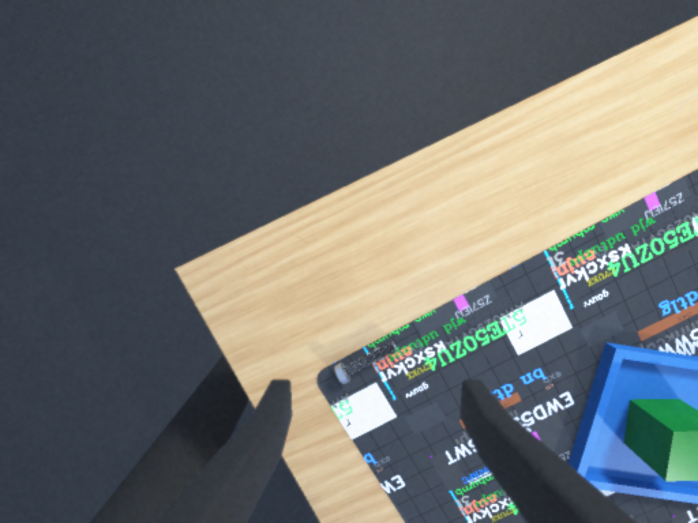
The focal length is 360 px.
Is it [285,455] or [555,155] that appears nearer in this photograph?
[555,155]

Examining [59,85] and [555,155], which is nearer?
[555,155]

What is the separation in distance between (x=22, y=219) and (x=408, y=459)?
1.258 meters

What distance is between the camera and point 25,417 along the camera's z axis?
1.134 meters

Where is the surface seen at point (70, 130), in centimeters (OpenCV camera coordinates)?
(-76.4, -36.1, 97.5)

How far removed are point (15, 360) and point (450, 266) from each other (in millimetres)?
1418

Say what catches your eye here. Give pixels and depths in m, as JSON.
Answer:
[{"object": "cube", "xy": [664, 436], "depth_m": 0.246}, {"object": "tray", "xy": [610, 420], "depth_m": 0.280}, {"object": "bolt", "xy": [363, 362], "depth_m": 0.264}]

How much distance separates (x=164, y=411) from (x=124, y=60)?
1.029 m

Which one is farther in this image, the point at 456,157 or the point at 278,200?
the point at 278,200

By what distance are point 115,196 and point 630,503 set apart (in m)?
1.208

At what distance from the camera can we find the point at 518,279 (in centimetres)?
26.2

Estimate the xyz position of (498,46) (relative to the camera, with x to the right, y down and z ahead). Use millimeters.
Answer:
(392, -564, 934)

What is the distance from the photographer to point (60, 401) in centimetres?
112.4

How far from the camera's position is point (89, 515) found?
120.1 centimetres

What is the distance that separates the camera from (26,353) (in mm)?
1095

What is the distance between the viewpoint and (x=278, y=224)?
25.6cm

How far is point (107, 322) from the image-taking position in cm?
107.5

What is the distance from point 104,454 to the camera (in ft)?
3.799
